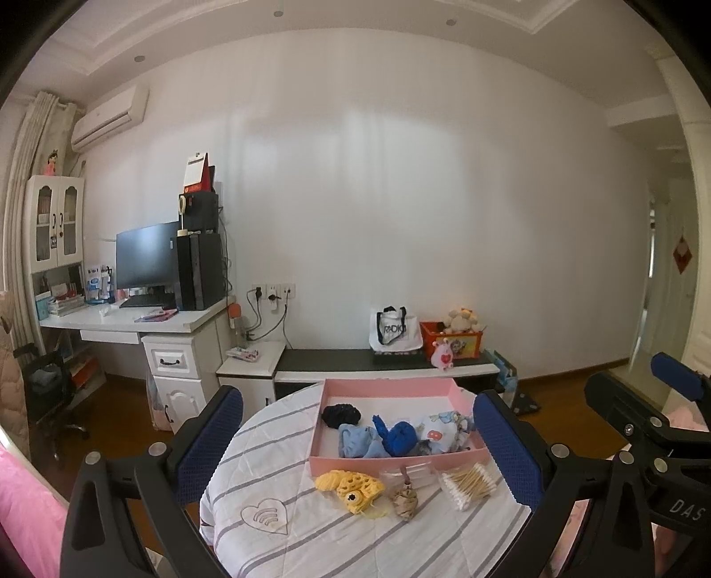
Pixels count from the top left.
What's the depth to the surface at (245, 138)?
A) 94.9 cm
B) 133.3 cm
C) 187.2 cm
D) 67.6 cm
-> B
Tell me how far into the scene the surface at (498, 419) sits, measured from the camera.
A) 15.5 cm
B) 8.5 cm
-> B
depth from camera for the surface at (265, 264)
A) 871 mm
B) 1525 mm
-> B
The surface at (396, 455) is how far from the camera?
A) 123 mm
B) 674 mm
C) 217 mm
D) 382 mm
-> D
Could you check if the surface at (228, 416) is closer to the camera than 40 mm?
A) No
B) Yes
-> A
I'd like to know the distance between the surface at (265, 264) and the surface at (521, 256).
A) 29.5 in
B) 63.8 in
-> B
